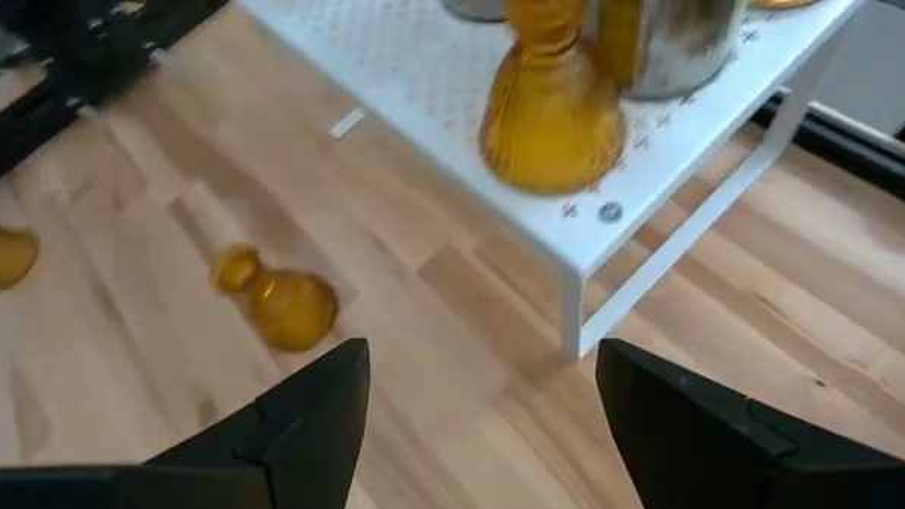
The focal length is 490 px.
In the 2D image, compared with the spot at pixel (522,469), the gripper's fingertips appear higher.
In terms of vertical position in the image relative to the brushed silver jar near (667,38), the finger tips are further down.
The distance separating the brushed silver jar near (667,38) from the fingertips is 17.0 cm.
